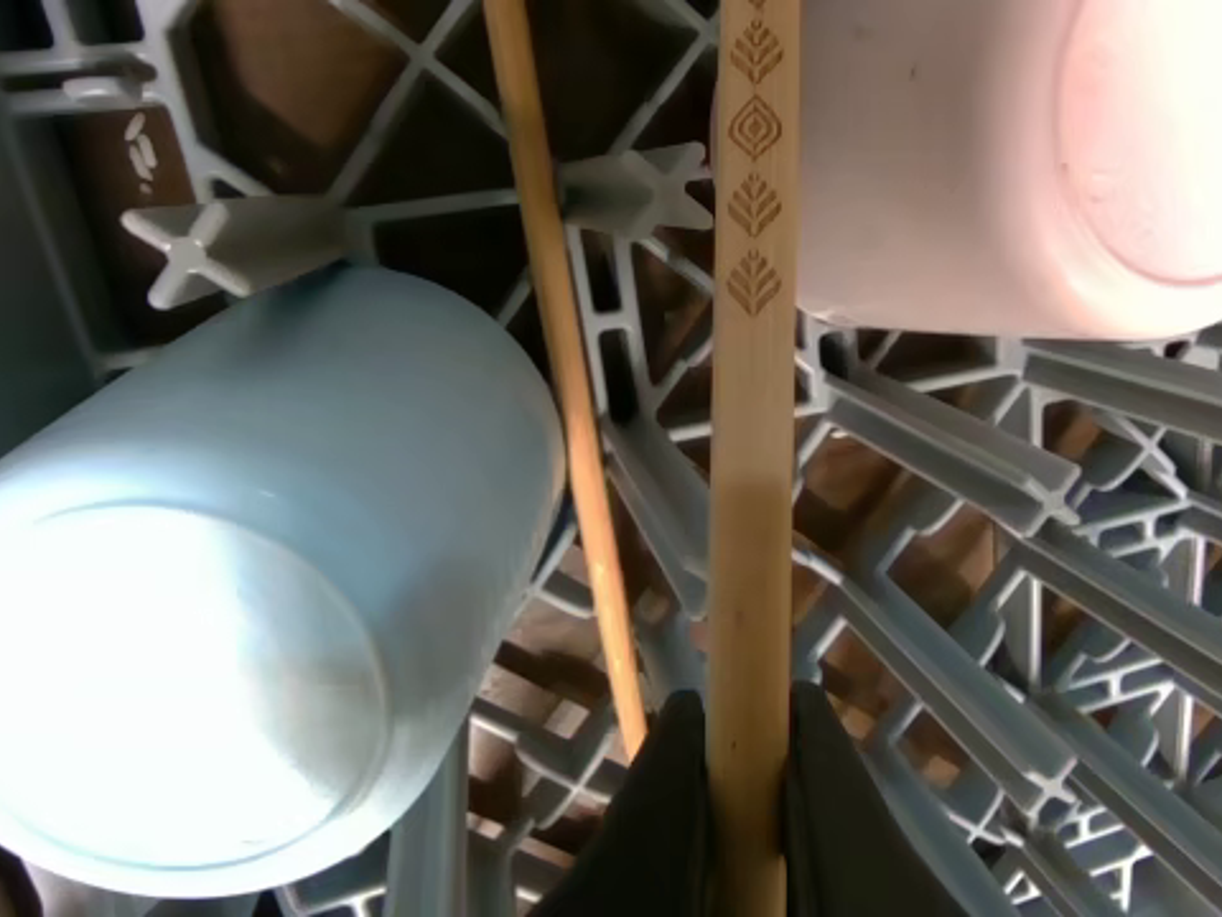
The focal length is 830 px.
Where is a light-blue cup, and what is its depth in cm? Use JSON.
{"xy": [220, 582], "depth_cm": 8.1}
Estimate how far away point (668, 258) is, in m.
0.174
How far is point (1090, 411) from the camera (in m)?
0.220
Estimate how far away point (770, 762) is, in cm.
8.0
